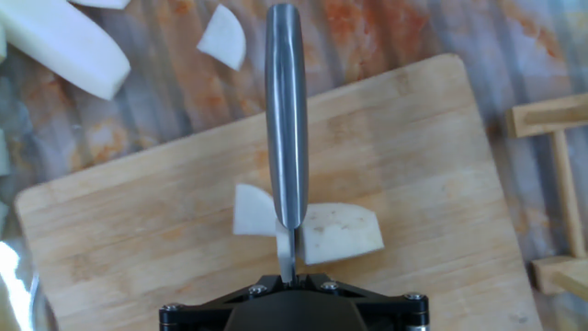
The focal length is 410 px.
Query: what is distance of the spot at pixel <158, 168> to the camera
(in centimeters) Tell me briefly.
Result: 29.8cm or so.
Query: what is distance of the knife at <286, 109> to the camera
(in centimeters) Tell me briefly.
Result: 15.5cm or so.
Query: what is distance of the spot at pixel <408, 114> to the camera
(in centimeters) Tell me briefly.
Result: 28.7cm or so.
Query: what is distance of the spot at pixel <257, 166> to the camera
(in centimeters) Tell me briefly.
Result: 29.4cm or so.
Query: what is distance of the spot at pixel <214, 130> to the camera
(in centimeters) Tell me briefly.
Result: 29.5cm or so.
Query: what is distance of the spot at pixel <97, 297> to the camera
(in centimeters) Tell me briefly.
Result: 30.4cm or so.
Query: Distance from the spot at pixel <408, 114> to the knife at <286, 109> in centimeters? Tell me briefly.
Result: Estimated: 15.6cm.
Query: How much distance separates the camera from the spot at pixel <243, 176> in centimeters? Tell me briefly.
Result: Roughly 29.5cm.
